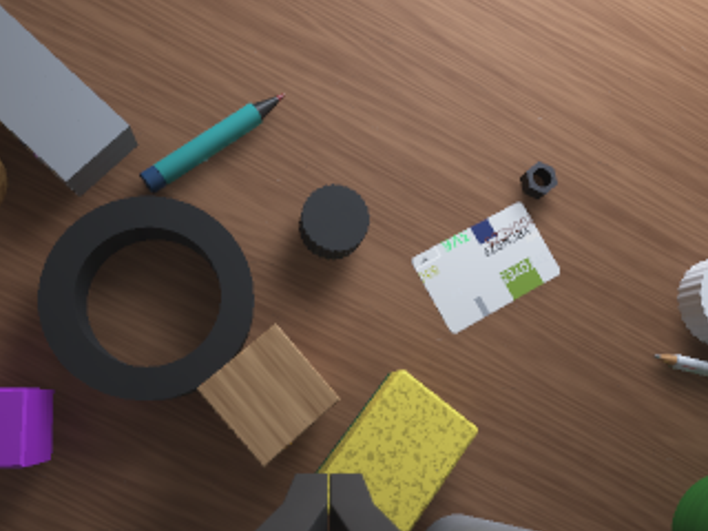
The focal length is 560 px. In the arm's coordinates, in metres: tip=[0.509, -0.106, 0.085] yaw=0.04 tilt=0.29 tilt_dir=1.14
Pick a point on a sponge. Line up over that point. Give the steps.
Sponge: at (401, 448)
Going straight down, the gripper lands at: (292, 448)
Error right in the image ≈ 0.057 m
Error up in the image ≈ 0.002 m
Image right, in the arm's axes = (cos(yaw), sin(yaw)) = (cos(0.04), sin(0.04)) = (0.999, 0.040)
Image up, in the arm's axes = (-sin(yaw), cos(yaw)) = (-0.040, 0.999)
Move = error right × image right + error up × image up = 0.057 × (0.999, 0.040) + 0.002 × (-0.040, 0.999) = (0.057, 0.004) m
New position = tip + move = (0.509, -0.106) + (0.057, 0.004) = (0.566, -0.102) m
Distance to move = √(0.057² + 0.004²) = 0.057 m
Lined up before moving (within 0.02 m)? 0.057 ≥ 0.02, so no
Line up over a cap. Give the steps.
Cap: at (332, 222)
Going straight down, the gripper lands at: (292, 448)
Error right in the image ≈ 0.020 m
Error up in the image ≈ 0.129 m
Image right, in the arm's axes = (cos(yaw), sin(yaw)) = (cos(0.04), sin(0.04)) = (0.999, 0.040)
Image up, in the arm's axes = (-sin(yaw), cos(yaw)) = (-0.040, 0.999)
Move = error right × image right + error up × image up = 0.020 × (0.999, 0.040) + 0.129 × (-0.040, 0.999) = (0.015, 0.130) m
New position = tip + move = (0.509, -0.106) + (0.015, 0.130) = (0.524, 0.024) m
Distance to move = √(0.015² + 0.130²) = 0.131 m
Lined up before moving (within 0.02 m)? 0.131 ≥ 0.02, so no
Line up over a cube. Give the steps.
Cube: at (268, 394)
Going straight down, the gripper lands at: (292, 448)
Error right in the image ≈ -0.016 m
Error up in the image ≈ 0.030 m
Image right, in the arm's axes = (cos(yaw), sin(yaw)) = (cos(0.04), sin(0.04)) = (0.999, 0.040)
Image up, in the arm's axes = (-sin(yaw), cos(yaw)) = (-0.040, 0.999)
Move = error right × image right + error up × image up = -0.016 × (0.999, 0.040) + 0.030 × (-0.040, 0.999) = (-0.017, 0.029) m
New position = tip + move = (0.509, -0.106) + (-0.017, 0.029) = (0.492, -0.077) m
Distance to move = √((-0.017)² + 0.029²) = 0.034 m
Lined up before moving (within 0.02 m)? 0.034 ≥ 0.02, so no
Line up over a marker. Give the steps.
Marker: at (206, 144)
Going straight down, the gripper lands at: (292, 448)
Error right in the image ≈ -0.053 m
Error up in the image ≈ 0.175 m
Image right, in the arm's axes = (cos(yaw), sin(yaw)) = (cos(0.04), sin(0.04)) = (0.999, 0.040)
Image up, in the arm's axes = (-sin(yaw), cos(yaw)) = (-0.040, 0.999)
Move = error right × image right + error up × image up = -0.053 × (0.999, 0.040) + 0.175 × (-0.040, 0.999) = (-0.060, 0.173) m
New position = tip + move = (0.509, -0.106) + (-0.060, 0.173) = (0.449, 0.067) m
Distance to move = √((-0.060)² + 0.173²) = 0.183 m
Lined up before moving (within 0.02 m)? 0.183 ≥ 0.02, so no
